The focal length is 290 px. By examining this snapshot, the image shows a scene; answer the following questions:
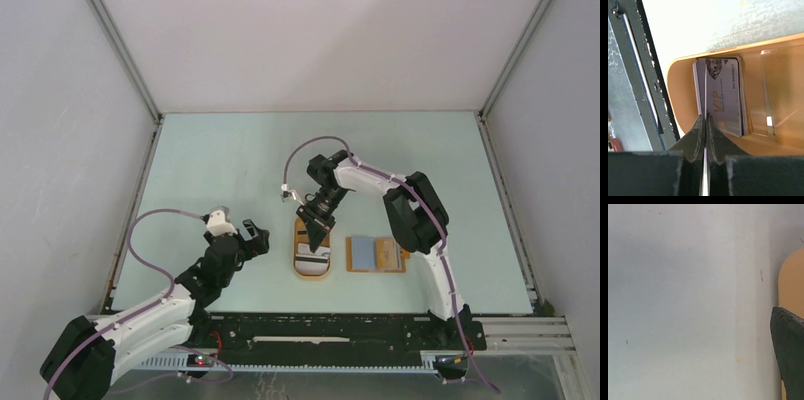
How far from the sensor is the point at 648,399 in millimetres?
192

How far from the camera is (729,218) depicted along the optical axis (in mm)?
246

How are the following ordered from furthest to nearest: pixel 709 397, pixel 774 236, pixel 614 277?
pixel 774 236 > pixel 709 397 > pixel 614 277

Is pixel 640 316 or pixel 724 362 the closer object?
pixel 640 316

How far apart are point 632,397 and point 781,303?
0.14m

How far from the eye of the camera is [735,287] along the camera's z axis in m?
0.24

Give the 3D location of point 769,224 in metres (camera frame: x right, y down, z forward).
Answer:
(0.058, -0.072, 0.268)

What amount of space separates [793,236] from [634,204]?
0.15m

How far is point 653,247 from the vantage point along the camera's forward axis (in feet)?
0.68

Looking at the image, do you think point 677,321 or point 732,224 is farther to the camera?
point 732,224

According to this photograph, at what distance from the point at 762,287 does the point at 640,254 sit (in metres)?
0.11

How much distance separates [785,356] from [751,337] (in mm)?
107

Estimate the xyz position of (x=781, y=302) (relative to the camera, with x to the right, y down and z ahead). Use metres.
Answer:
(0.061, -0.001, 0.244)

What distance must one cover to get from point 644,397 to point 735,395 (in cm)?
7.0

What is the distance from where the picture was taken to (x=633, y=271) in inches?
7.83

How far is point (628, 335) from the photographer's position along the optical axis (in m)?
0.19

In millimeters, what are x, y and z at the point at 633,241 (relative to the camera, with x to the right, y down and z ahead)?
(-52, -43, 202)

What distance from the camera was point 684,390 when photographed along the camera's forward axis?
205mm

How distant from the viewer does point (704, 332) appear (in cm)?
21.9

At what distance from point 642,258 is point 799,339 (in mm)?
128

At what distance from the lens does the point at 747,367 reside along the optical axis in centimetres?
23.3

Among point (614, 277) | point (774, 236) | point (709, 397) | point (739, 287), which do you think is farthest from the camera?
point (774, 236)

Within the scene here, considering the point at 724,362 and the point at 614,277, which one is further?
the point at 724,362
